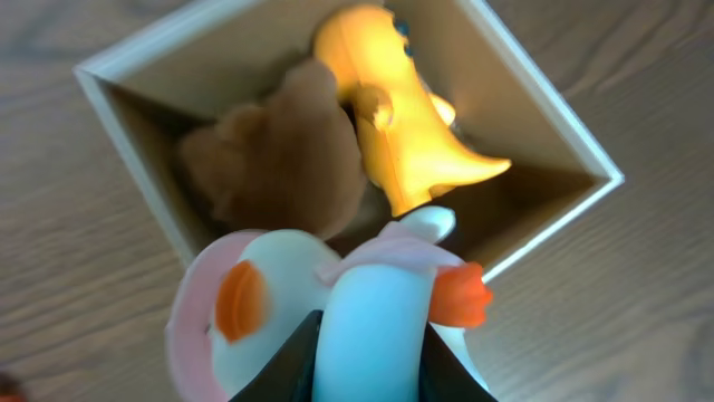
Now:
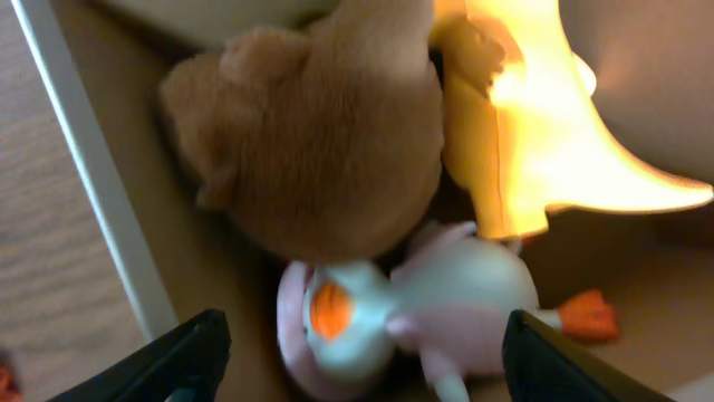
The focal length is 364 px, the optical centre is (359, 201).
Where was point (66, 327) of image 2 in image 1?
[71, 351]
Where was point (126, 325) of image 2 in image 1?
[123, 342]
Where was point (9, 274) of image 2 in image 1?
[20, 314]
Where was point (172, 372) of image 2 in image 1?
on the gripper
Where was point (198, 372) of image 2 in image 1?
on the gripper
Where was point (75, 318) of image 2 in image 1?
[78, 343]
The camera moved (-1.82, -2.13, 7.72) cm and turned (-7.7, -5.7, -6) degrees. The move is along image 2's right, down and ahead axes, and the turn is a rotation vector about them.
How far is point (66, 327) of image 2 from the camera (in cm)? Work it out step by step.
In image 1: (71, 351)
Lens distortion: small
Without the rotation = (71, 351) rotated by (7.7, 5.7, 6) degrees = (125, 263)
Disparity in y = 263 − 327 = -64 px
Pixels from centre = 263 − 201 = 62 px
Depth = (focal length × move down − pixels from centre × move ahead) / disparity = (364 × (-2.13) − 62 × 7.72) / (-64) = (-775.32 − 478.64) / (-64) = -1253.96 / (-64) = 19.6 cm
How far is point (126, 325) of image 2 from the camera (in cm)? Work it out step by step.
In image 1: (123, 342)
Lens distortion: small
Without the rotation = (123, 342) rotated by (7.7, 5.7, 6) degrees = (169, 261)
Disparity in y = 261 − 325 = -64 px
Pixels from centre = 261 − 201 = 60 px
Depth = (focal length × move down − pixels from centre × move ahead) / disparity = (364 × (-2.13) − 60 × 7.72) / (-64) = (-775.32 − 463.2) / (-64) = -1238.52 / (-64) = 19.4 cm
